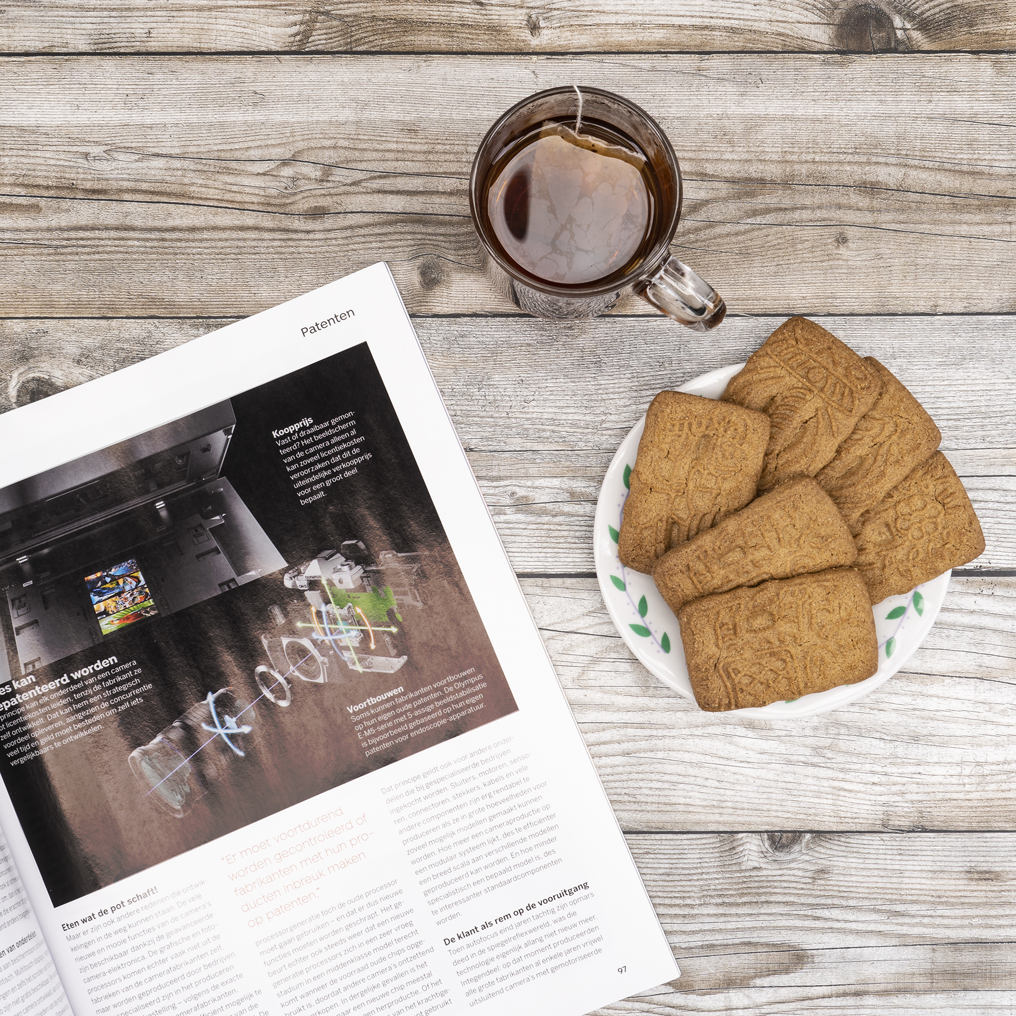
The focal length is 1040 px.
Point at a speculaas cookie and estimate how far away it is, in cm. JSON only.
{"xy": [779, 639], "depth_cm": 36.1}
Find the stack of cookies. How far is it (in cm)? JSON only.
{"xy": [791, 518], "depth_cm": 35.9}
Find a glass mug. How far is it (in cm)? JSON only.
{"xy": [593, 203], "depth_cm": 37.3}
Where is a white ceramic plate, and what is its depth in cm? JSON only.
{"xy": [660, 620], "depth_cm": 38.5}
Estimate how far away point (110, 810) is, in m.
0.39
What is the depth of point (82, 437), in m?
0.39
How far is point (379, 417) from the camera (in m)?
0.40
